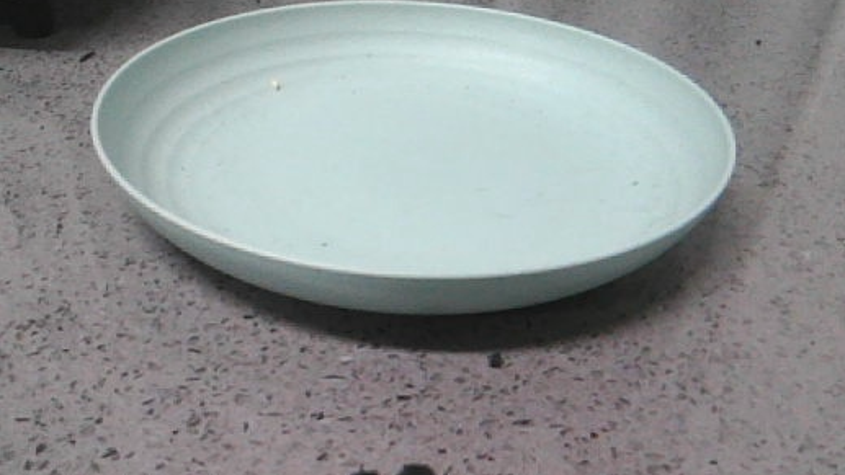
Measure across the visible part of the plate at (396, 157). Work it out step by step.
True size ≈ 18.3 cm
Edges: (100, 157), (734, 157)
Apparent size = 734 - 100 = 634 px
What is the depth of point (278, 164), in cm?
27.3
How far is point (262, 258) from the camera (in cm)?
19.0
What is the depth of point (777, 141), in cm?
31.1
